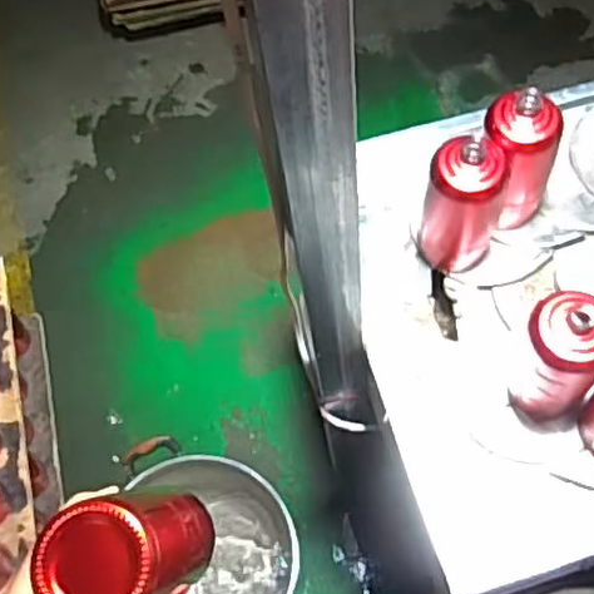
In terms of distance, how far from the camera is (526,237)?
0.92m

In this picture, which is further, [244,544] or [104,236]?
[104,236]

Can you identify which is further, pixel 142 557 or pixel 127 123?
pixel 127 123

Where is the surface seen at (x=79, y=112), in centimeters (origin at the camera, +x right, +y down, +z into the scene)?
(-56.1, -47.9, 201.1)

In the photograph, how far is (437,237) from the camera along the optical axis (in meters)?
0.87

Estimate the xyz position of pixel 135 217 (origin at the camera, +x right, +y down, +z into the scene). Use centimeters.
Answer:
(-38.8, -19.3, 187.7)

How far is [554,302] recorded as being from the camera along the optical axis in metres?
0.69

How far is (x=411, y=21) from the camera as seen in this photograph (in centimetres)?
214.9

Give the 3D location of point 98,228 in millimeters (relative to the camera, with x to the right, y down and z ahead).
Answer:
(-473, -164, 1860)

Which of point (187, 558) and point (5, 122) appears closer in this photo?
point (187, 558)

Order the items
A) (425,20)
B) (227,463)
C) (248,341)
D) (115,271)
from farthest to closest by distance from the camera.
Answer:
(425,20), (115,271), (248,341), (227,463)

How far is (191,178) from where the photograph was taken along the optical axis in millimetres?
1906

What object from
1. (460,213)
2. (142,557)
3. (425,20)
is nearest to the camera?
(142,557)

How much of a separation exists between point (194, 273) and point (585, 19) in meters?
1.24

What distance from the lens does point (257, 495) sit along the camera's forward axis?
1.36 meters

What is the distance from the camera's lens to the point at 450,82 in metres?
1.92

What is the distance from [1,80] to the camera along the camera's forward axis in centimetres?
219.5

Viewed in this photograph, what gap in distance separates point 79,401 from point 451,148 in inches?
49.22

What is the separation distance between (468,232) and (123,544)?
1.699ft

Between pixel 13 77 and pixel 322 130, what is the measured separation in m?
1.95

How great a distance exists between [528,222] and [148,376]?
40.19 inches

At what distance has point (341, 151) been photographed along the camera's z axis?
1.783ft

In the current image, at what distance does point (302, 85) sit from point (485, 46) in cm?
182.4
